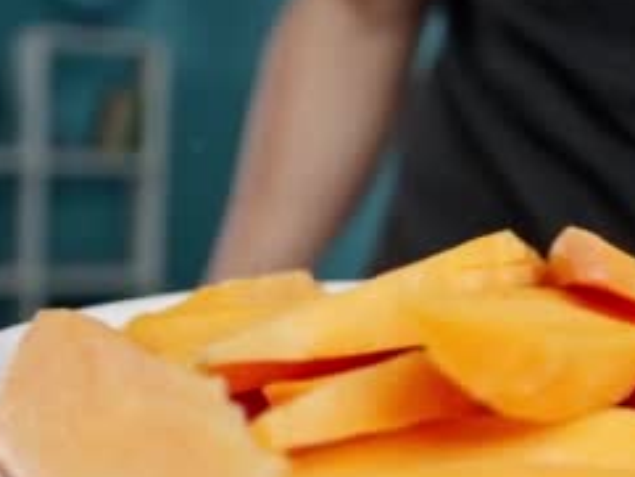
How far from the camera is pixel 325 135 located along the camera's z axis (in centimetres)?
90

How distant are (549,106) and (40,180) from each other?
2167mm

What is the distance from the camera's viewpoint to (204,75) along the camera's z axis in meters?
2.72

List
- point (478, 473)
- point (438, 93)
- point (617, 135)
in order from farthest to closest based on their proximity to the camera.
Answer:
point (438, 93) → point (617, 135) → point (478, 473)

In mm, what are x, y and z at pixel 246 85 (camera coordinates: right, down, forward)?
(-144, -314, 2712)

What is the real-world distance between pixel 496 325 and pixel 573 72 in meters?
0.48

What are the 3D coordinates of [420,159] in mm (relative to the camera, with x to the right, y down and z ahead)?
(66, -51, 831)

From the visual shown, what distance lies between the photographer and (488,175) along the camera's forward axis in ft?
2.51

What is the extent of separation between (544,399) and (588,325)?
4 centimetres

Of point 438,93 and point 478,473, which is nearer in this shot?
point 478,473

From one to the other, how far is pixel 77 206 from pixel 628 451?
2.66m

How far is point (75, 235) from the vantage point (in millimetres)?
2889

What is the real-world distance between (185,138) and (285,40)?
1.85 metres

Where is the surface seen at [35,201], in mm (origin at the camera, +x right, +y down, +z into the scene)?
(-563, -73, 2696)

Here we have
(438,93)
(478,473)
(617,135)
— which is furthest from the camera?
(438,93)

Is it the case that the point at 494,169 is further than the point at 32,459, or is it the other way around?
the point at 494,169

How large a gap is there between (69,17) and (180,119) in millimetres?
325

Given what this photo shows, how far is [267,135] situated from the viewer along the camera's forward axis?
0.91m

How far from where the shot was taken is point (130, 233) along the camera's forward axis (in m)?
2.88

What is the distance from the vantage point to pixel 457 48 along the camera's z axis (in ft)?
2.73

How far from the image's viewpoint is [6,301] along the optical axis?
9.28ft

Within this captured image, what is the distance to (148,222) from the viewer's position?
2726 mm
